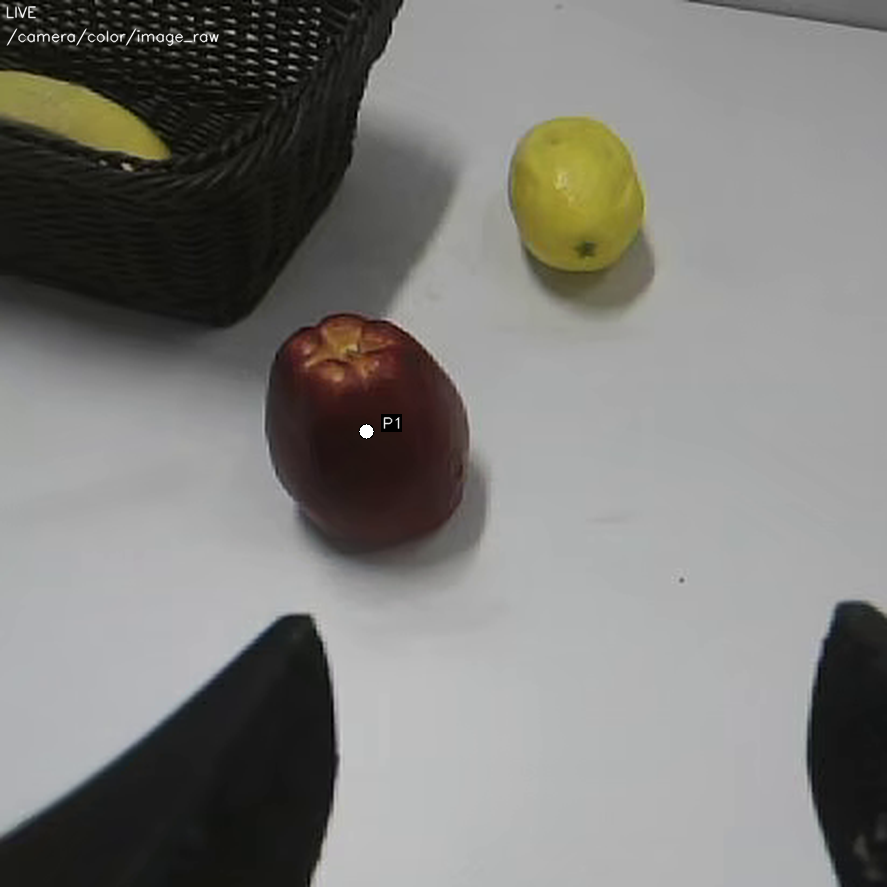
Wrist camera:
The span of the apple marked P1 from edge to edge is 2.8 inches.
